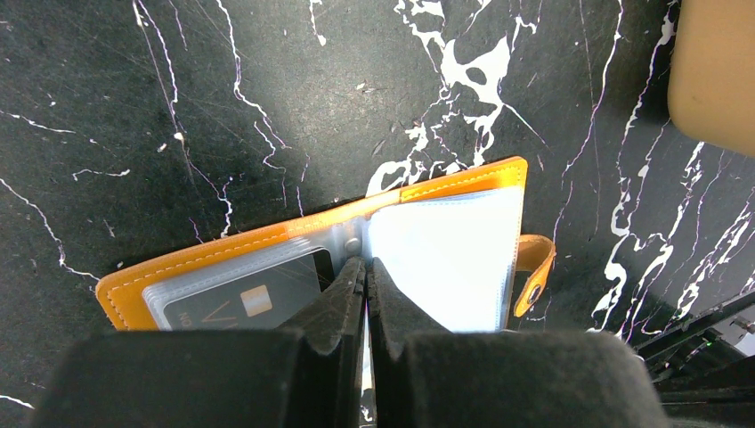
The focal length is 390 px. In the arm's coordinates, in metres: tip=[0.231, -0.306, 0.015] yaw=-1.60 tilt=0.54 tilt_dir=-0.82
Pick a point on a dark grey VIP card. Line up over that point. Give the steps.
Dark grey VIP card: pixel (260, 299)
Going straight down, the gripper lands at: (361, 259)
Offset right in the image: about -0.040 m
Offset up in the image: about -0.005 m
Image right, in the arm's axes = (cos(yaw), sin(yaw)) = (cos(-1.60), sin(-1.60)) = (-0.029, -1.000)
Image up, in the arm's axes = (-sin(yaw), cos(yaw)) = (1.000, -0.029)
Move = offset right * image right + offset up * image up = -0.040 * (-0.029, -1.000) + (-0.005) * (1.000, -0.029) = (-0.004, 0.040) m
New position = tip + move = (0.231, -0.306) + (-0.004, 0.040) = (0.227, -0.266) m
Distance to move = sqrt((-0.004)^2 + 0.040^2) = 0.040 m
Lined up before the move (within 0.02 m)? 0.040 >= 0.02, so no
